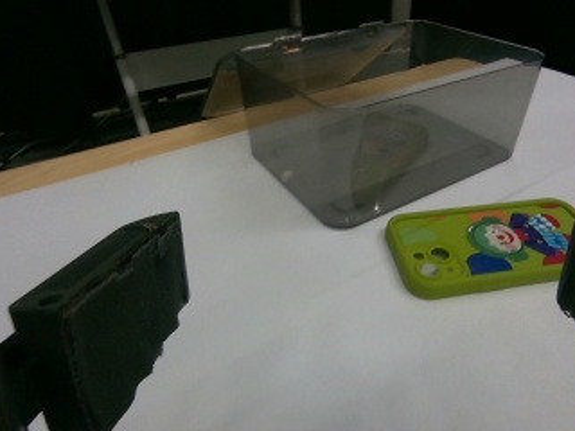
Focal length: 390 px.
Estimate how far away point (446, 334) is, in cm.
22.8
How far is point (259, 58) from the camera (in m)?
0.362
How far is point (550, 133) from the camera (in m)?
0.433
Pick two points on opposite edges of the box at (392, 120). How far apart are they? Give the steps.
Physical span ≈ 25.4 cm
Edge pixels: (252, 142), (528, 99)
Apparent span = √((528 − 252)² + (142 − 99)²) = 279 px
